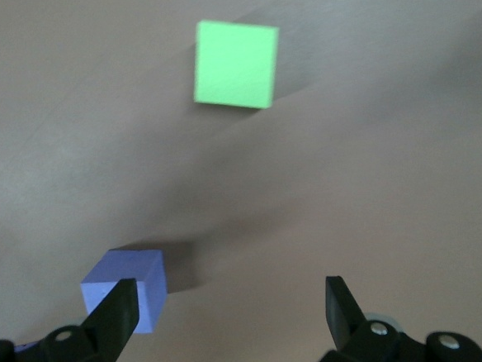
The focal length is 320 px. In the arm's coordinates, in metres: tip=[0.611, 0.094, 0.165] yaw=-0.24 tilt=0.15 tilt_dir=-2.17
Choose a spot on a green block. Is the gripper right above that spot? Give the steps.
Green block: pixel (236, 64)
Spot straight below the gripper: (250, 181)
Error right in the image: about -0.006 m
Error up in the image: about 0.112 m
Image right, in the arm's axes = (cos(yaw), sin(yaw)) = (cos(-0.24), sin(-0.24)) = (0.971, -0.238)
Image up, in the arm's axes = (-sin(yaw), cos(yaw)) = (0.238, 0.971)
Move = error right * image right + error up * image up = -0.006 * (0.971, -0.238) + 0.112 * (0.238, 0.971) = (0.021, 0.110) m
New position = tip + move = (0.611, 0.094) + (0.021, 0.110) = (0.632, 0.204) m
Length of the move = sqrt(0.021^2 + 0.110^2) = 0.112 m
Lined up (within 0.02 m)? 0.112 >= 0.02, so no
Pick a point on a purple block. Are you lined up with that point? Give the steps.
Purple block: pixel (153, 288)
Spot straight below the gripper: (250, 181)
Error right in the image: about -0.097 m
Error up in the image: about -0.102 m
Image right, in the arm's axes = (cos(yaw), sin(yaw)) = (cos(-0.24), sin(-0.24)) = (0.971, -0.238)
Image up, in the arm's axes = (-sin(yaw), cos(yaw)) = (0.238, 0.971)
Move = error right * image right + error up * image up = -0.097 * (0.971, -0.238) + (-0.102) * (0.238, 0.971) = (-0.118, -0.076) m
New position = tip + move = (0.611, 0.094) + (-0.118, -0.076) = (0.493, 0.018) m
Length of the move = sqrt((-0.118)^2 + (-0.076)^2) = 0.140 m
Lined up (within 0.02 m)? 0.140 >= 0.02, so no
